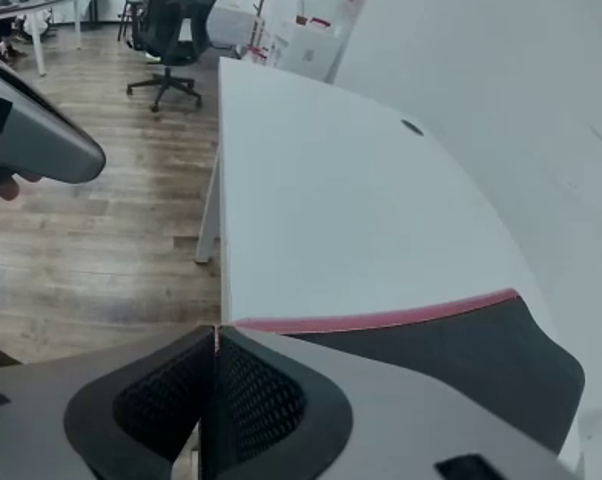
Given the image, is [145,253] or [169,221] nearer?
[145,253]

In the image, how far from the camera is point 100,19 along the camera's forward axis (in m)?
2.040

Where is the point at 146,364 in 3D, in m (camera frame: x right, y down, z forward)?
(-0.049, 0.045, 0.064)

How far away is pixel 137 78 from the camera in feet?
5.057

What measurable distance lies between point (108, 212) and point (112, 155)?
45.0 cm

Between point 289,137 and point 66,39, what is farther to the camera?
point 66,39

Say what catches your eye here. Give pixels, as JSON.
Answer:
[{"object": "mat", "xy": [458, 359]}]

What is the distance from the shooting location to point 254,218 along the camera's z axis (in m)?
0.180

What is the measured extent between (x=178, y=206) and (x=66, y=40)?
411.9 cm

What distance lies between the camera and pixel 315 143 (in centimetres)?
29.7

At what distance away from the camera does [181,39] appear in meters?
1.052

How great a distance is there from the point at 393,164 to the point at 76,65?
3.239 m

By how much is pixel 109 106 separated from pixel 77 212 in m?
1.102

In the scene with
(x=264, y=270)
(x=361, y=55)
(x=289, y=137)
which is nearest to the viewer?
(x=264, y=270)

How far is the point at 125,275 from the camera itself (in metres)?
0.725

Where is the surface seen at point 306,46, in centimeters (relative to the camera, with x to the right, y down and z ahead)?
(9.1, -96.2, 97.6)

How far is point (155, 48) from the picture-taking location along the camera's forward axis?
3.475ft

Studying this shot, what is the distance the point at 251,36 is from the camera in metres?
1.767
